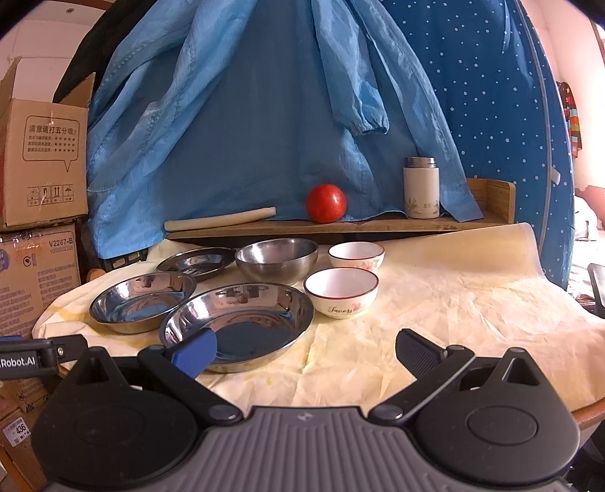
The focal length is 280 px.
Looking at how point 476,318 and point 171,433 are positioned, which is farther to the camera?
point 476,318

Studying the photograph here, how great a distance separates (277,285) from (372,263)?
5.97 inches

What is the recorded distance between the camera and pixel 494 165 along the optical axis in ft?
1.52

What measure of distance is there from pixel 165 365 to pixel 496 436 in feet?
0.29

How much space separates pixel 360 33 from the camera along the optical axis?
0.38 m

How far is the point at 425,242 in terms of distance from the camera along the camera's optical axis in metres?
0.44

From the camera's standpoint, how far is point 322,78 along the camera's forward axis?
41.4 cm

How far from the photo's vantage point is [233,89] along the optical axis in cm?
48.1

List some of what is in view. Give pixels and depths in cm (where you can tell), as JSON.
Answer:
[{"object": "pale roll", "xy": [219, 220], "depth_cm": 53.2}, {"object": "small dark steel plate", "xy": [197, 261], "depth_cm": 51.9}, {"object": "wooden shelf", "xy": [340, 227], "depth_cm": 46.9}, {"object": "red tomato", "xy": [326, 203], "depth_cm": 46.7}, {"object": "white flask", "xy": [421, 188], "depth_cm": 44.7}, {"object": "deep steel bowl", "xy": [276, 259]}]

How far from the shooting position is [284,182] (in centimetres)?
54.2

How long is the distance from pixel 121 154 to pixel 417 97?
0.52 m

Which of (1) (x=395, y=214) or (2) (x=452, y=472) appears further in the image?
(1) (x=395, y=214)

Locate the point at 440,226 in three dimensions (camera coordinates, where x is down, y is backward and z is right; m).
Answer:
(-0.062, -0.432, 0.225)

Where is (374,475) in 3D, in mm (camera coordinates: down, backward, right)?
(37, -38, 12)

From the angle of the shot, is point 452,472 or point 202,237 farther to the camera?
point 202,237

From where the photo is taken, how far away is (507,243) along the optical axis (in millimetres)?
368

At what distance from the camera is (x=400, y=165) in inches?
19.40

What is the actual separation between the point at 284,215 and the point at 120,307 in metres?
0.34
